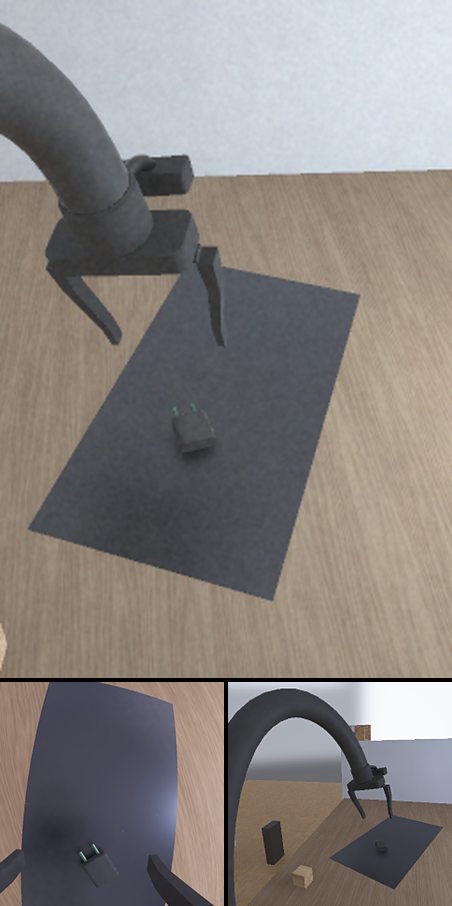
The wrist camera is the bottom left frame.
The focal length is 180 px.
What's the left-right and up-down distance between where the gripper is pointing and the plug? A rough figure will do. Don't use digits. Twelve millimetres right, then forty-nine millimetres down.
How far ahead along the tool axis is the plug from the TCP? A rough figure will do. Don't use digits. Seventy-three millimetres.
